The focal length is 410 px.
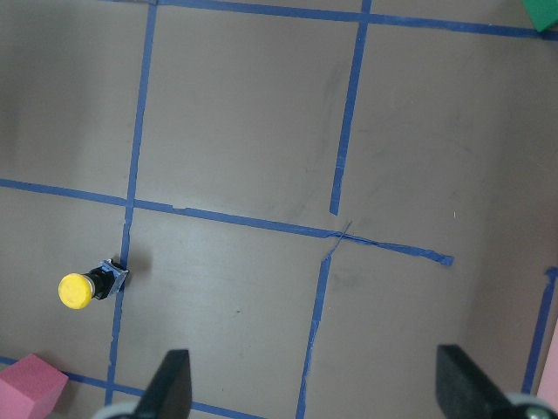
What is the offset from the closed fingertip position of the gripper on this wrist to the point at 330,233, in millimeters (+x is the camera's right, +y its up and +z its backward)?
(45, 32, -296)

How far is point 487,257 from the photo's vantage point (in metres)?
0.433

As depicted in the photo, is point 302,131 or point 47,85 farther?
point 47,85

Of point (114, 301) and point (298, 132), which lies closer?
point (298, 132)

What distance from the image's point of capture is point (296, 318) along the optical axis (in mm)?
469

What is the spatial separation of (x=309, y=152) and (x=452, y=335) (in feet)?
0.839

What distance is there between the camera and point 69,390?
52.0 cm

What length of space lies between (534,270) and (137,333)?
46.1 centimetres

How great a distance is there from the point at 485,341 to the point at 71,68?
1.873 ft

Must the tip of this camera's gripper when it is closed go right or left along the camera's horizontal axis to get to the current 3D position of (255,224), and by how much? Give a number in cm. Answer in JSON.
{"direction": "left", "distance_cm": 4.0}

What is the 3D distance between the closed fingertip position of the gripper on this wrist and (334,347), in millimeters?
324

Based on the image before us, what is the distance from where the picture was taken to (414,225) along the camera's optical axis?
44.3 centimetres

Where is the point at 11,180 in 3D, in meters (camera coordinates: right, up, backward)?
(-0.341, 0.039, -0.513)

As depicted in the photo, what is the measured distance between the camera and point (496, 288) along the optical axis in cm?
43.4

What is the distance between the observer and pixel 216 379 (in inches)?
19.23

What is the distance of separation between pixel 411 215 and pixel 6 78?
0.516m

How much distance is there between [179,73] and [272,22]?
0.397 feet

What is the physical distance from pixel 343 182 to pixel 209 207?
0.158 meters

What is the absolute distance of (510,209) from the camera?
0.426 m

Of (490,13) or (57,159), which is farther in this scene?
(57,159)

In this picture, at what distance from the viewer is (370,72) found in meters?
0.437

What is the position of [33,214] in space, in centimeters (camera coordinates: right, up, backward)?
(-31.3, -0.4, -51.2)

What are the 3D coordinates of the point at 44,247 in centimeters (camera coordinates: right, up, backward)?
(-29.9, -4.7, -51.3)

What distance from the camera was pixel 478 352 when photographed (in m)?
0.441

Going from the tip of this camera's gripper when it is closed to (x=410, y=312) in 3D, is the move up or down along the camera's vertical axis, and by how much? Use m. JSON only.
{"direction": "down", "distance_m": 0.055}
